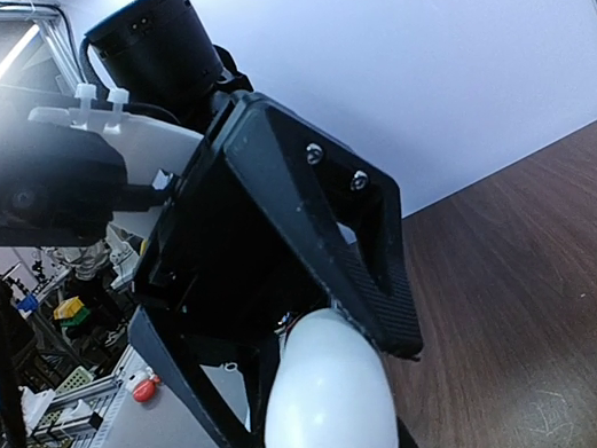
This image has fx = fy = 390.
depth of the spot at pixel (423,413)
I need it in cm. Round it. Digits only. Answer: 33
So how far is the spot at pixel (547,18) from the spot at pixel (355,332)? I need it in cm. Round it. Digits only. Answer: 78
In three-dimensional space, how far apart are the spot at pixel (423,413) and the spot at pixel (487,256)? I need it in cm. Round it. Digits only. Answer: 24
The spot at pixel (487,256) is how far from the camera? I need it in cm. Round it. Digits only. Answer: 47
